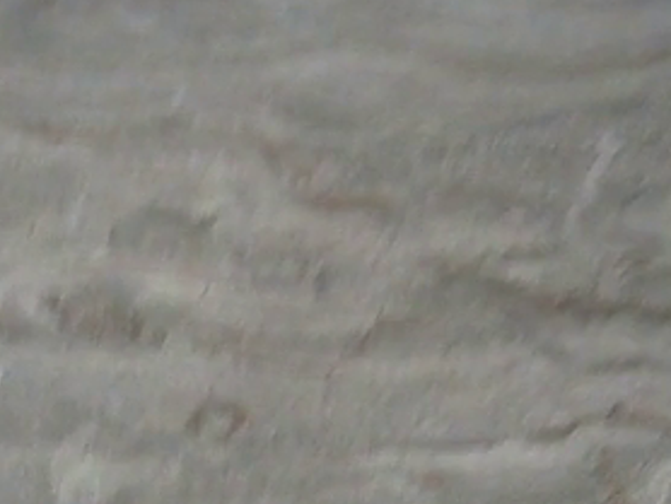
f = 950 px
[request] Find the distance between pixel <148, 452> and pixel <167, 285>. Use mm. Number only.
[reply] 59
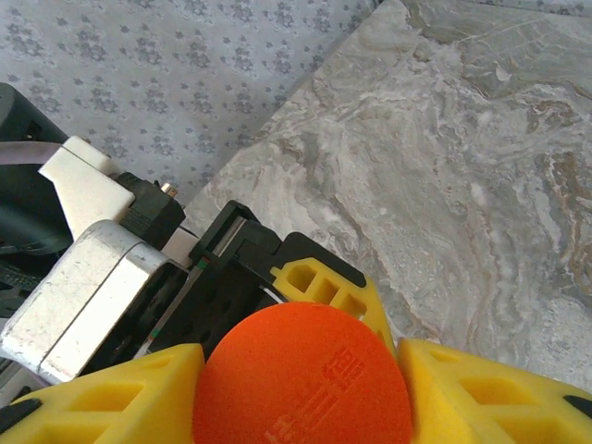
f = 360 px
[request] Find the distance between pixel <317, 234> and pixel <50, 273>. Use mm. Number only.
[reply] 430
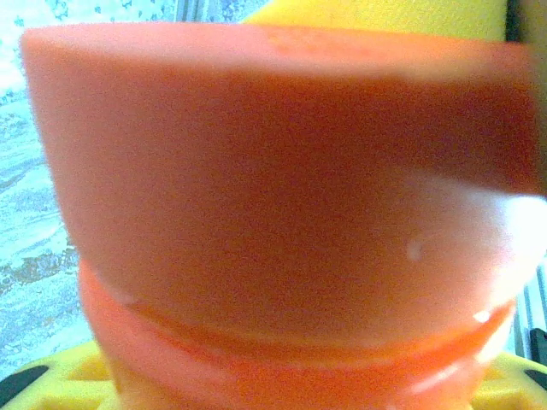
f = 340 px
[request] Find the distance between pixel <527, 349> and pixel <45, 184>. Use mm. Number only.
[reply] 629
